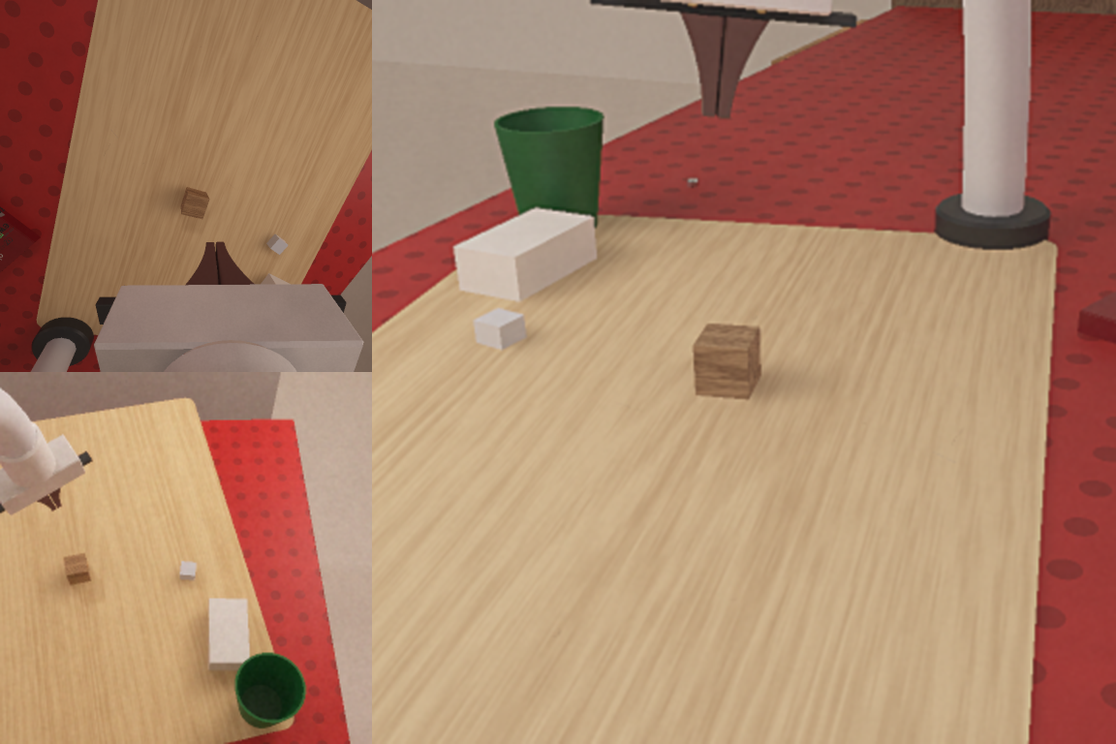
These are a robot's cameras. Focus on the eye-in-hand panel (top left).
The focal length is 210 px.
Input: Please estimate the fingertips' distance from the block located at 277,244.
Output: 8.9 in.
Input: Find the left/right offset of the cube located at 195,203 relative to the tips of the gripper.
Output: Left: 0.8 in.
Input: From this vantage point, how far off is the cube located at 195,203?
Output: 11.7 in.
